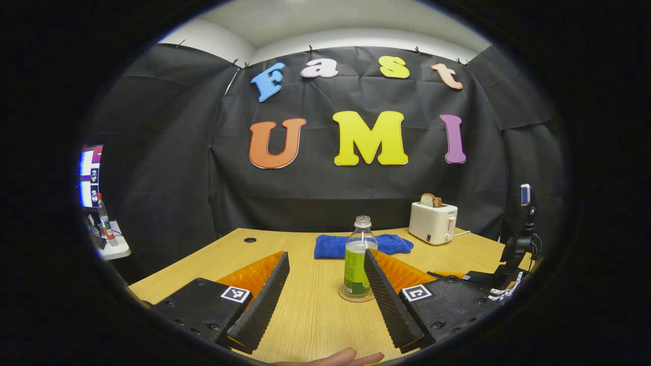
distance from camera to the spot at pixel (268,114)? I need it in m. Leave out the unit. 0.699
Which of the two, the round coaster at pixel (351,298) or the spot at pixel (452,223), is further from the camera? spot at pixel (452,223)
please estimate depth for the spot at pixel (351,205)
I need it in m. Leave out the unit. 0.654
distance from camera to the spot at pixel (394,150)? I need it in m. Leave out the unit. 0.629
